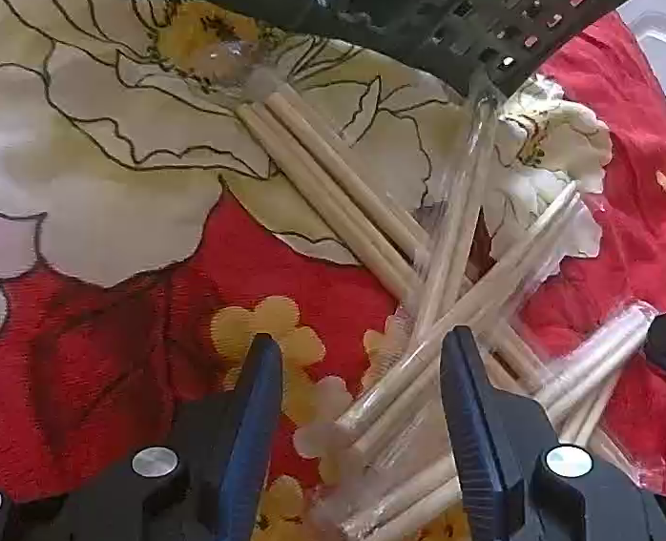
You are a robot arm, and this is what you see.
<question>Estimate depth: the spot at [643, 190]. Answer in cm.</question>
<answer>31.6cm.</answer>
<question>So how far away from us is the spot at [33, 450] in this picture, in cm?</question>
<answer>9.0cm.</answer>
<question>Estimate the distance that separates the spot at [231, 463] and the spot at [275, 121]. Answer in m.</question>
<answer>0.106m.</answer>
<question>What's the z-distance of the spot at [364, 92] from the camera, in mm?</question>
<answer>183mm.</answer>
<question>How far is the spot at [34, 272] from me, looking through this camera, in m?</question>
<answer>0.105m.</answer>
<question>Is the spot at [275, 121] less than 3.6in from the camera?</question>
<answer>No.</answer>
